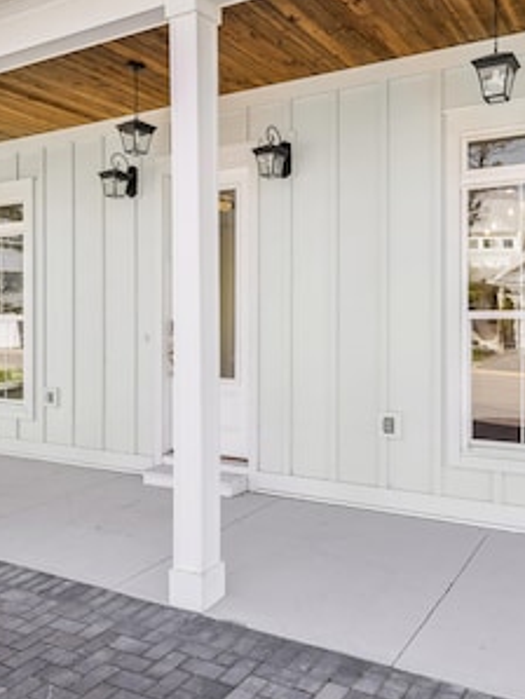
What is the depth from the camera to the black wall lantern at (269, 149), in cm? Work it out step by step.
Opposite edges: (271, 125), (271, 179)
Physical span across the line of sight ≈ 38.0 cm
Span in pixels = 179 - 125 = 54 px
Focal length ≈ 670 px
Distance from the camera = focal length · physical span / span in pixels = 670 · 38.0 / 54 = 471.5 cm
